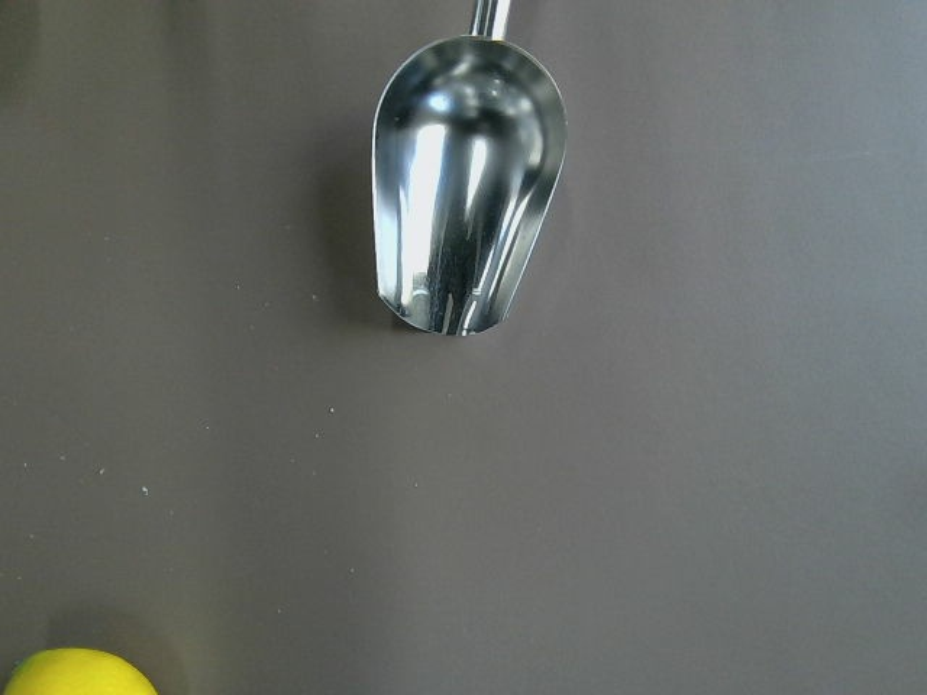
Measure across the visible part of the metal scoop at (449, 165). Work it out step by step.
Real size ≈ 9.4 cm
Endpoints: (372, 162), (559, 171)
Apparent size = sqrt((559 - 372)^2 + (171 - 162)^2) = 187 px
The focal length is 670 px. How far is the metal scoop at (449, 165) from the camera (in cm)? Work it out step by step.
Depth = focal length * real size / apparent size = 670 * 9.4 / 187 = 33.7 cm
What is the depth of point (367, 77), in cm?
38.0
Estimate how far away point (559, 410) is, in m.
0.36
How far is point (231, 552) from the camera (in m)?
0.36
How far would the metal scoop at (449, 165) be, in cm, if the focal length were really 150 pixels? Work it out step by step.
Depth = focal length * real size / apparent size = 150 * 9.4 / 187 = 7.5 cm
